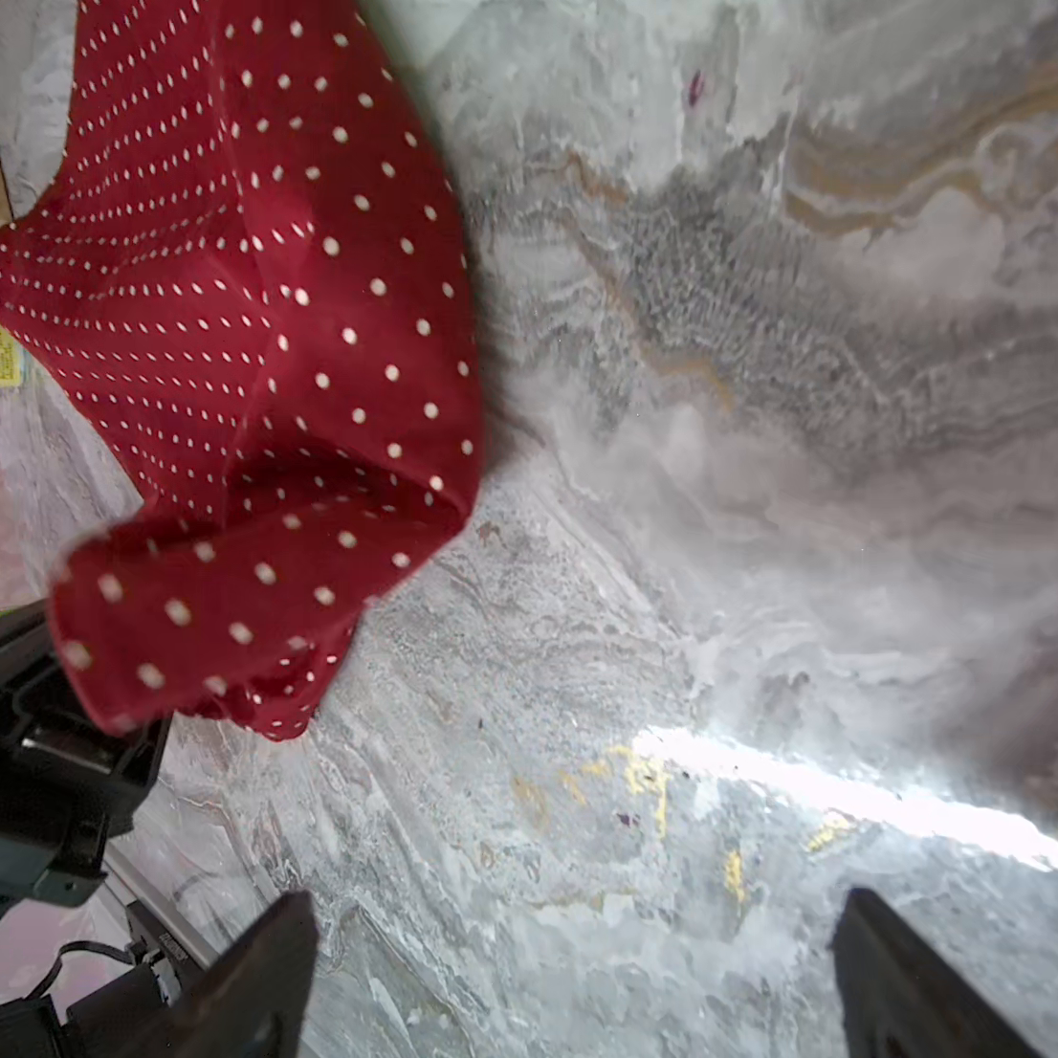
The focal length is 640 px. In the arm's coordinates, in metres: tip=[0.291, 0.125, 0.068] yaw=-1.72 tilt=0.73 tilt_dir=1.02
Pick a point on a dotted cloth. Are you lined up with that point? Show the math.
Dotted cloth: at (230, 276)
Spot straight below the gripper: (747, 765)
Offset right in the picture: about -0.172 m
Offset up in the picture: about 0.112 m
Picture right, in the arm's axes = (cos(yaw), sin(yaw)) = (cos(-1.72), sin(-1.72)) = (-0.149, -0.989)
Picture up, in the arm's axes = (-sin(yaw), cos(yaw)) = (0.989, -0.149)
Move = offset right * picture right + offset up * picture up = -0.172 * (-0.149, -0.989) + 0.112 * (0.989, -0.149) = (0.136, 0.153) m
New position = tip + move = (0.291, 0.125) + (0.136, 0.153) = (0.427, 0.278) m
Length of the move = sqrt(0.136^2 + 0.153^2) = 0.205 m
Lined up (within 0.02 m)? 0.205 >= 0.02, so no
